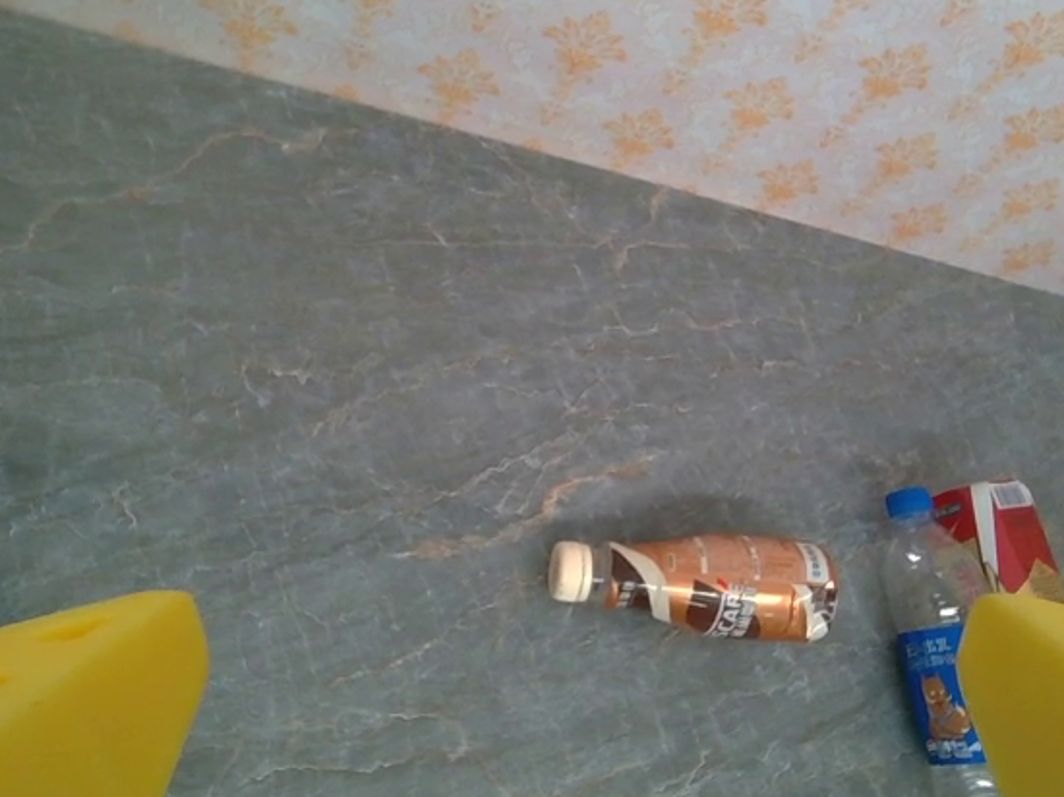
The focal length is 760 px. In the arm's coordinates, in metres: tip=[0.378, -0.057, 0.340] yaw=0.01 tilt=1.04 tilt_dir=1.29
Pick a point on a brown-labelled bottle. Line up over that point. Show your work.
Brown-labelled bottle: pixel (710, 585)
Going straight down, the gripper lands at: (282, 742)
Gap right in the image ≈ 0.206 m
Gap up in the image ≈ 0.079 m
Image right, in the arm's axes = (cos(yaw), sin(yaw)) = (cos(0.01), sin(0.01)) = (1.000, 0.010)
Image up, in the arm's axes = (-sin(yaw), cos(yaw)) = (-0.010, 1.000)
Move = gap right · image right + gap up · image up = 0.206 · (1.000, 0.010) + 0.079 · (-0.010, 1.000) = (0.205, 0.081) m
Goal = tip + move = (0.378, -0.057) + (0.205, 0.081) = (0.583, 0.024) m
Length of the move = √(0.205² + 0.081²) = 0.220 m
Lined up before moving (within 0.02 m)? 0.220 ≥ 0.02, so no
